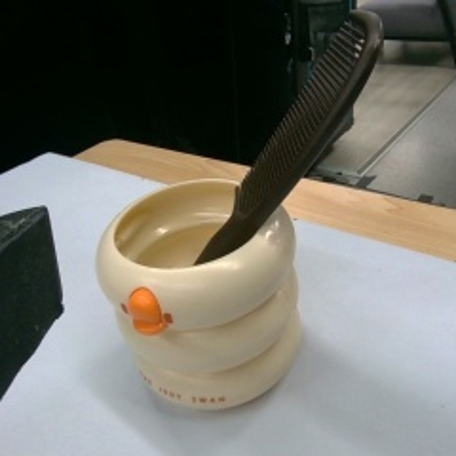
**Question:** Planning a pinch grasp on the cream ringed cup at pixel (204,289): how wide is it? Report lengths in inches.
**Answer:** Around 3.7in across.

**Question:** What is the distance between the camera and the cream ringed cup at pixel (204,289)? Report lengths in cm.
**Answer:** 17.7cm.

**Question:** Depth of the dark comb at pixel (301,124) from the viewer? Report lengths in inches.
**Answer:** Around 7.1in.

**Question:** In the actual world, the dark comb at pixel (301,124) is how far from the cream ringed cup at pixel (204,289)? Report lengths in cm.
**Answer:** Straight line: 8.3cm.

